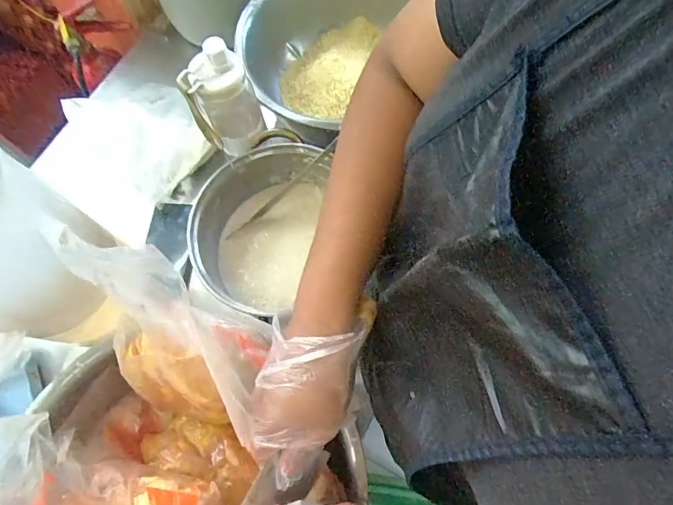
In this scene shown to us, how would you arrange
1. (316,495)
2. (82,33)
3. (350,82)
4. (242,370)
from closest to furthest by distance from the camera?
(316,495), (242,370), (350,82), (82,33)

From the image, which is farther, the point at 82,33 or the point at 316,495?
the point at 82,33

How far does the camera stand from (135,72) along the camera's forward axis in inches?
36.10

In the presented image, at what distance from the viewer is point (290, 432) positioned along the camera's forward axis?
1.060 feet

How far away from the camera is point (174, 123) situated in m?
0.69

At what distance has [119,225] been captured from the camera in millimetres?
863

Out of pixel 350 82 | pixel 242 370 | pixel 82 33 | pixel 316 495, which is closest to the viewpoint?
pixel 316 495

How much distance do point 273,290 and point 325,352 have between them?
0.29 metres

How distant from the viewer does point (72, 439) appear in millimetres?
456

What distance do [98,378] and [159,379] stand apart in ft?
0.33

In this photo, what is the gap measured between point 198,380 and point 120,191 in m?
0.54

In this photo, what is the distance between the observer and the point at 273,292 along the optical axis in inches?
23.07

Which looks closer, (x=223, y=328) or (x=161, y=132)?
(x=223, y=328)

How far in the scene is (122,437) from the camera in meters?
0.51

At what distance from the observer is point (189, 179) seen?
72.4 centimetres

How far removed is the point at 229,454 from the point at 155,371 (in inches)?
5.41

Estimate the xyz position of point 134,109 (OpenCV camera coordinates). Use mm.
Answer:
(-338, -239, 720)

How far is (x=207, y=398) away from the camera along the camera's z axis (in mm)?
440

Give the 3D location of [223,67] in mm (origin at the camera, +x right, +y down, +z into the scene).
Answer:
(-136, -222, 516)

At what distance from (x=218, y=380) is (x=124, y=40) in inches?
30.38

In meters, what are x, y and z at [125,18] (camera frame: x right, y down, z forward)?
(-0.392, -0.435, 0.805)

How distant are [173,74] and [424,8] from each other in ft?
2.54

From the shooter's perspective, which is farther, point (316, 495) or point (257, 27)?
point (257, 27)
